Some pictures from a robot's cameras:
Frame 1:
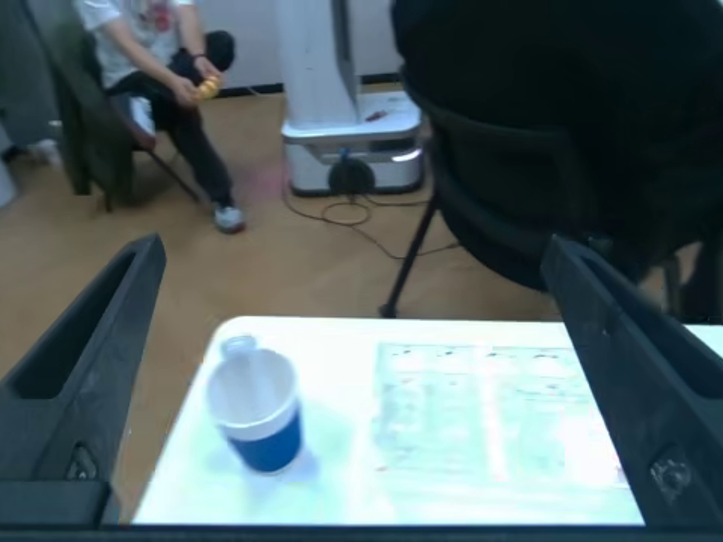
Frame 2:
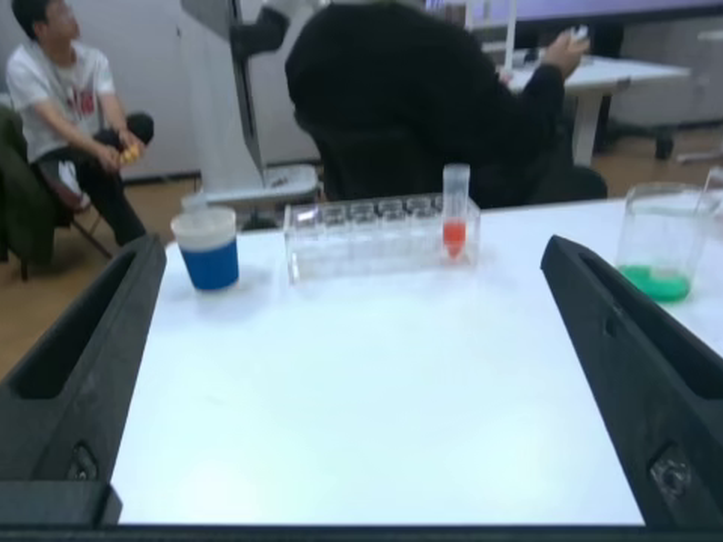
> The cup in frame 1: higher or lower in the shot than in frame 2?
lower
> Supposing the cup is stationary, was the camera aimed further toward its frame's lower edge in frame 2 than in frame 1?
yes
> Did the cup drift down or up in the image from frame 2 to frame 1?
down
